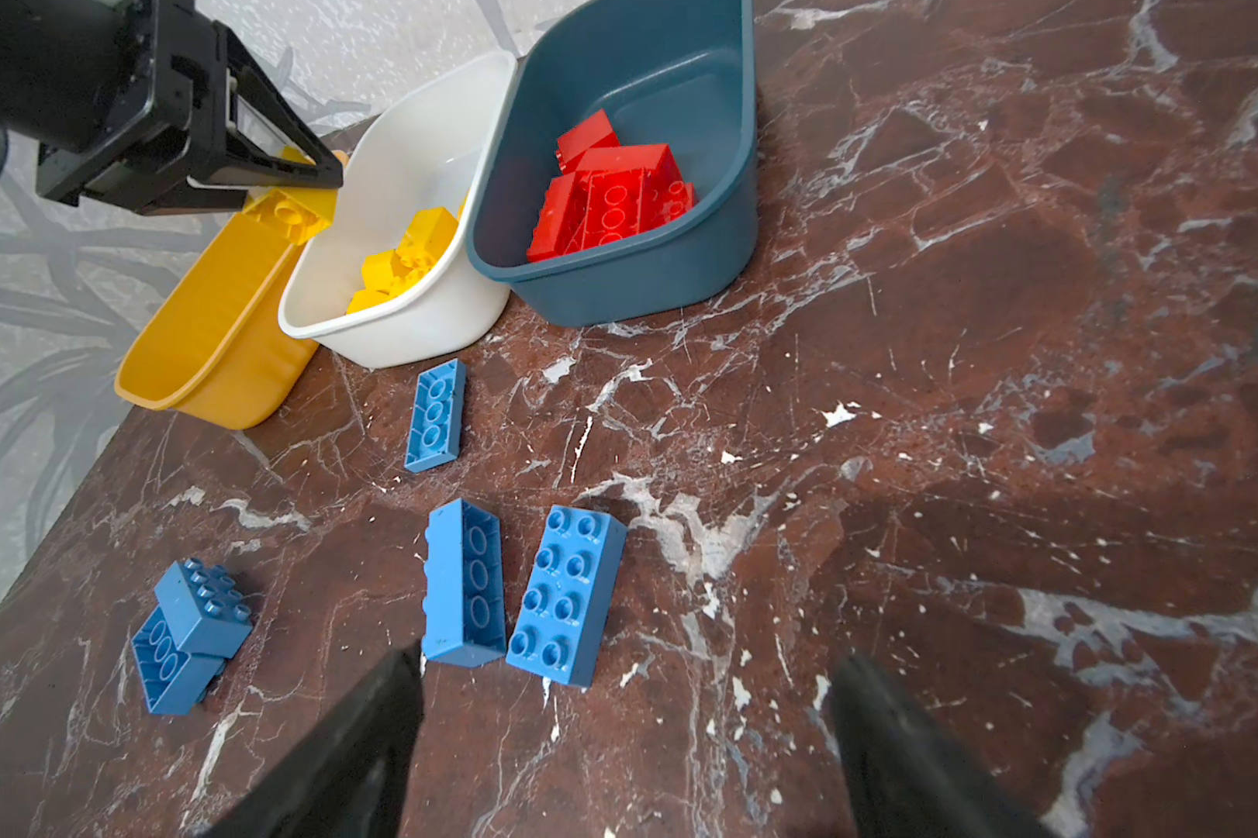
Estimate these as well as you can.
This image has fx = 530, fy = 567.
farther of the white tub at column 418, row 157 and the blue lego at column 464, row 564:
white tub
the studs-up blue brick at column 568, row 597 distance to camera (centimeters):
21.2
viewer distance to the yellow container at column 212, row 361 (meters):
0.369
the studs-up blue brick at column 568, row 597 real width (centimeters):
3.5
